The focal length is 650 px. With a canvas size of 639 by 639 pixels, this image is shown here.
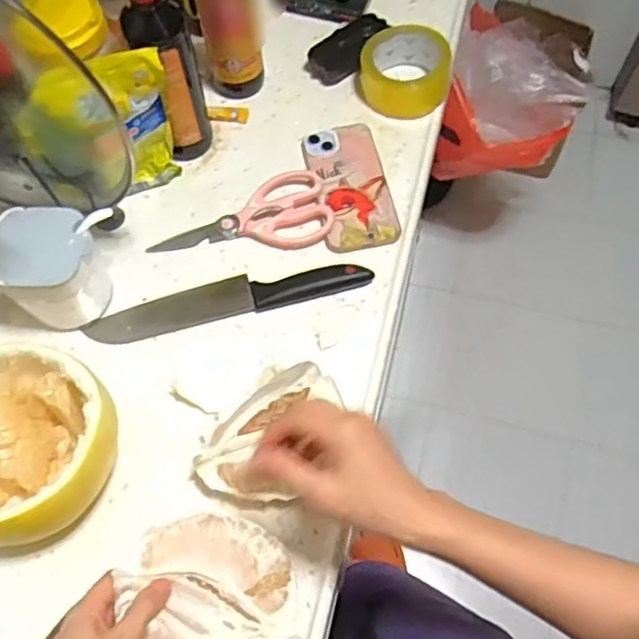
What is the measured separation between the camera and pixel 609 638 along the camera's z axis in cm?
37.7

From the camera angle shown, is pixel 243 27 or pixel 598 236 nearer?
pixel 243 27

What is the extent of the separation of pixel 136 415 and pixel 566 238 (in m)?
1.449

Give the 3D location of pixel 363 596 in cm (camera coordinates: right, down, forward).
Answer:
(4.4, 27.3, 64.0)

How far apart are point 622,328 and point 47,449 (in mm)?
1492

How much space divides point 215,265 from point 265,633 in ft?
1.160

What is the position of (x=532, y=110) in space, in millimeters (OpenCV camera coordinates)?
(374, -368, 1143)

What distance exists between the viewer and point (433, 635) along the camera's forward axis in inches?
19.56

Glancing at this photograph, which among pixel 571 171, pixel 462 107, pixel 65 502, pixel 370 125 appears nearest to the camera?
pixel 65 502

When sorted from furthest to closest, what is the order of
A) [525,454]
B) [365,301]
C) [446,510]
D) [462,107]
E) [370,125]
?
[525,454], [462,107], [370,125], [365,301], [446,510]

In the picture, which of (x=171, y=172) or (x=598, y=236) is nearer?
(x=171, y=172)

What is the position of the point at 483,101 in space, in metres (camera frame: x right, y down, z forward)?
(0.288, -0.382, 1.139)

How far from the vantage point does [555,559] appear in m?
0.394

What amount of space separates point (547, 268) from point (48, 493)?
151.1 cm

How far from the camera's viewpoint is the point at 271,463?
449 mm

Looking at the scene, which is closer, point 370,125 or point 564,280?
point 370,125

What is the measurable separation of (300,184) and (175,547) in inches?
15.62

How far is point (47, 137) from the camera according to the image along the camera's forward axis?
0.602 meters

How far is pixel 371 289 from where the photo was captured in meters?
0.659

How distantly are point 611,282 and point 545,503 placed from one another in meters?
0.595

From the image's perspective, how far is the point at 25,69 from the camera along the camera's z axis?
0.650 meters

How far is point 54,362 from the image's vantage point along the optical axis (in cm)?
53.4

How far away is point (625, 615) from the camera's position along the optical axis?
1.207 ft
